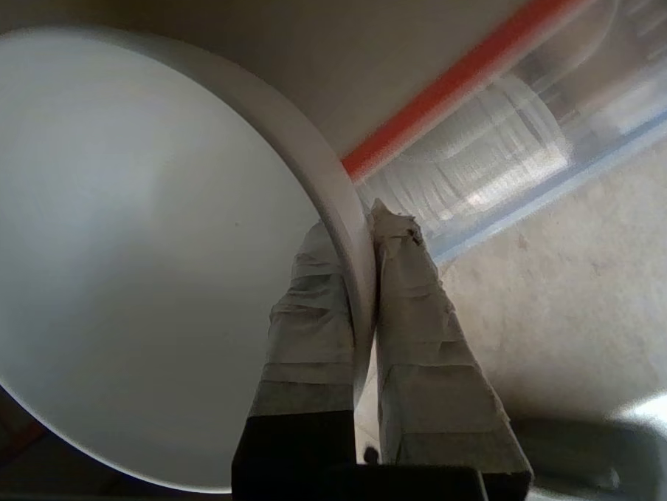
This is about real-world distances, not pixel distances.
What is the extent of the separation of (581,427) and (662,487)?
146mm

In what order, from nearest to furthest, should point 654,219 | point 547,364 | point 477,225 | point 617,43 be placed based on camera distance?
point 617,43 → point 477,225 → point 654,219 → point 547,364

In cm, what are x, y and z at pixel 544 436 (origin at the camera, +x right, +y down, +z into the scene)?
(28.4, 25.0, 64.0)

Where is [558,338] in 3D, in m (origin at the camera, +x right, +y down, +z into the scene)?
(0.307, 0.119, 0.650)

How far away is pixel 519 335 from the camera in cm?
67.0

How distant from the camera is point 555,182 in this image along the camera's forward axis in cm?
32.2

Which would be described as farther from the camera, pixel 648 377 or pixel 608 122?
pixel 648 377

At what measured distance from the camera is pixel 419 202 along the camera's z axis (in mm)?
356

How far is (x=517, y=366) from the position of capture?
0.688 meters

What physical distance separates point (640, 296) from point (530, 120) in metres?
0.401

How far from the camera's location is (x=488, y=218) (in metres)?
0.345

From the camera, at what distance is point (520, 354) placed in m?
0.679

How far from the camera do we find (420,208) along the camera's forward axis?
0.356 meters

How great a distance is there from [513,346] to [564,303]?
0.096 m

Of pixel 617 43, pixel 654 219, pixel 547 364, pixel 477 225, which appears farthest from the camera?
pixel 547 364

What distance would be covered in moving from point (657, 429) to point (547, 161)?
20.77 inches

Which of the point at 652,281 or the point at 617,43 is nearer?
the point at 617,43

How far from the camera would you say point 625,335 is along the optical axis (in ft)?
2.015

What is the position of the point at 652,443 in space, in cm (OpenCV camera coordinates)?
(40.3, 24.4, 60.0)

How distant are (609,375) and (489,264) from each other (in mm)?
221

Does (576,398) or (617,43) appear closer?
(617,43)

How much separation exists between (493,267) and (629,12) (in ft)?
1.309

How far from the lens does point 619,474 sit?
1.629 feet
